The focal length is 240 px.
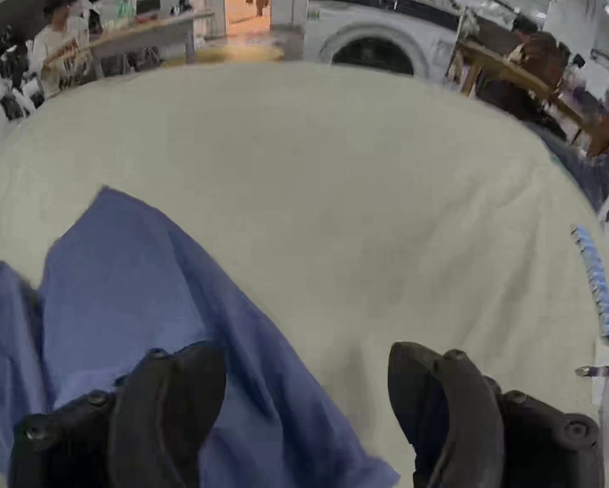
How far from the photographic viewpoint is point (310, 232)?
0.199m

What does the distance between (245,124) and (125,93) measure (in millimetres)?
447

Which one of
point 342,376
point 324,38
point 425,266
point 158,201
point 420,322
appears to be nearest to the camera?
point 342,376

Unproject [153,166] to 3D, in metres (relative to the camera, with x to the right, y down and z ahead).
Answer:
(-0.179, -0.090, 0.241)

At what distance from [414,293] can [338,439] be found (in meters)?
0.116

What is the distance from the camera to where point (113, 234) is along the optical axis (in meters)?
0.174

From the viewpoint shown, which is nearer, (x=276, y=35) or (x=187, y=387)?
(x=187, y=387)

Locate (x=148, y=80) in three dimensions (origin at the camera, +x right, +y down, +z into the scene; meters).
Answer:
(-0.431, -0.447, 0.474)

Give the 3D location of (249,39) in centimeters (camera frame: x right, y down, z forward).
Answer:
(-100.7, -370.2, 328.2)

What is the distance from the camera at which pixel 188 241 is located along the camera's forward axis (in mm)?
172

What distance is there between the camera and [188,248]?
169mm

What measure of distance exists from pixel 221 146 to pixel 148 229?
14.1 cm

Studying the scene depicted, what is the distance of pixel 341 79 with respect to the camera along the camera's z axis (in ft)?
1.495

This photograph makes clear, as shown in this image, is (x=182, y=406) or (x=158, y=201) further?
(x=158, y=201)

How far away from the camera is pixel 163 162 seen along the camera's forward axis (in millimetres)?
247

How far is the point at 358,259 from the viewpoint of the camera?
187 mm

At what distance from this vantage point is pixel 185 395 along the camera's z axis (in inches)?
2.68

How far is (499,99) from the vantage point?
3.193 feet

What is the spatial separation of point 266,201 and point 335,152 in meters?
0.112

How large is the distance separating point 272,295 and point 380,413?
0.108 m

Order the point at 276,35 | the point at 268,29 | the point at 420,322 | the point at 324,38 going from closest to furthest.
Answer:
the point at 420,322 < the point at 324,38 < the point at 276,35 < the point at 268,29

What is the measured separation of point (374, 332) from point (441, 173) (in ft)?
0.731
